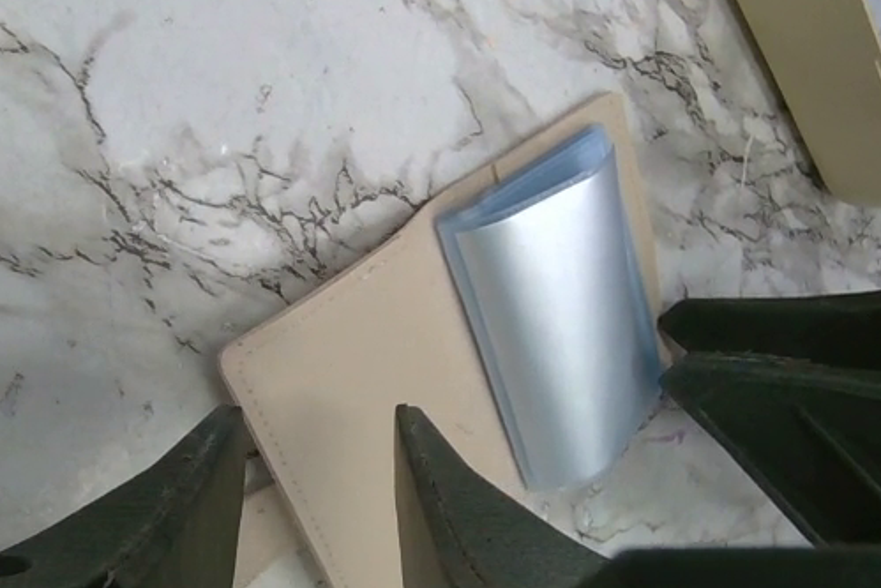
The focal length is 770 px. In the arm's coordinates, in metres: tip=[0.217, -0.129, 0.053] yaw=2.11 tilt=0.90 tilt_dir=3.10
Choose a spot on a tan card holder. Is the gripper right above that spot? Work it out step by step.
Tan card holder: at (364, 350)
Where the gripper would land: (229, 383)
Offset right in the image ≈ 0.038 m
Offset up in the image ≈ 0.004 m
Image right, in the arm's axes = (cos(yaw), sin(yaw)) = (cos(2.11), sin(2.11)) = (-0.513, 0.858)
Image up, in the arm's axes = (-sin(yaw), cos(yaw)) = (-0.858, -0.513)
Move = offset right * image right + offset up * image up = 0.038 * (-0.513, 0.858) + 0.004 * (-0.858, -0.513) = (-0.023, 0.031) m
New position = tip + move = (0.217, -0.129) + (-0.023, 0.031) = (0.194, -0.098) m
Length of the move = sqrt((-0.023)^2 + 0.031^2) = 0.039 m
Lined up (within 0.02 m)? 0.039 >= 0.02, so no
